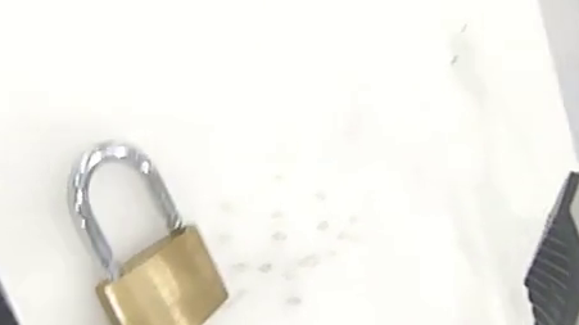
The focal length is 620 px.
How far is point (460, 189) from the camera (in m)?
0.40
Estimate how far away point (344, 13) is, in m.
0.33
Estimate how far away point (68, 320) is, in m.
0.21
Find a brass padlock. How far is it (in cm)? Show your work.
Location: (157, 301)
Edge pixels: (97, 289), (200, 237)
Size in pixels = √((200 - 97)² + (289 - 237)²) = 115 px
Physical size ≈ 4.3 cm
Depth = focal length × physical size / size in pixels = 620 × 4.3 / 115 = 23.2 cm
